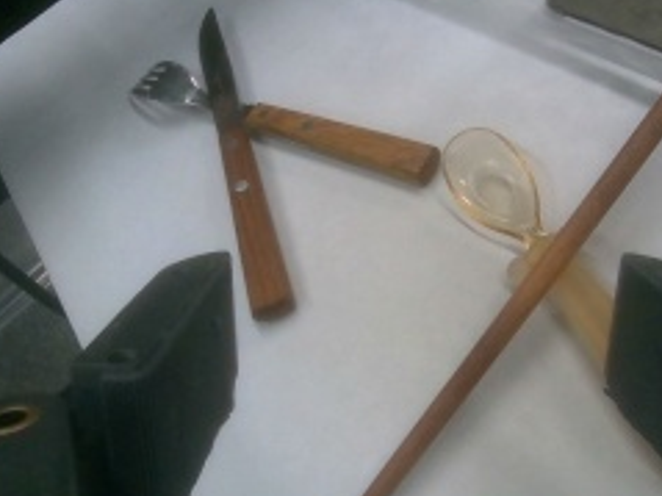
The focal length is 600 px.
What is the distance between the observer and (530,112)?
228mm

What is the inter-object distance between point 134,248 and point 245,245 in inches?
2.70

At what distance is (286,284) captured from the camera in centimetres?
22.1

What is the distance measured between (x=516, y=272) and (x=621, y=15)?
0.366ft

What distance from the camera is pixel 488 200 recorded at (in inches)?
8.45

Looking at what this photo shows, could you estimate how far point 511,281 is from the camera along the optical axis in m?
0.195

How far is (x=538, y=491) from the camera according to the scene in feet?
0.522

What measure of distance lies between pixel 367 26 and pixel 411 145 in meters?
0.098

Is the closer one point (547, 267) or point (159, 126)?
point (547, 267)

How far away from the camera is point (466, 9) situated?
0.899 feet

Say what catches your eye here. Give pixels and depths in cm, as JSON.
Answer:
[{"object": "amber spoon", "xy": [488, 173], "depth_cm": 22.1}]

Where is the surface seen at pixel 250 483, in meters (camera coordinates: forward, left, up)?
(0.194, 0.025, -0.075)

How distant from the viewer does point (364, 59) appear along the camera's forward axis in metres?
0.284

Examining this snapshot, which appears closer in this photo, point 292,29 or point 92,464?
point 92,464

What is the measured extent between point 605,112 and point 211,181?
169 millimetres

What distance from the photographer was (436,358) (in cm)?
19.1

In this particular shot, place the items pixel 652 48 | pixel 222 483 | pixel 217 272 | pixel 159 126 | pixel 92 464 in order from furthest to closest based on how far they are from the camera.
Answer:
pixel 159 126
pixel 652 48
pixel 222 483
pixel 217 272
pixel 92 464

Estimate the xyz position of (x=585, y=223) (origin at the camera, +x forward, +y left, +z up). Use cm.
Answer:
(17.3, -7.5, 0.7)
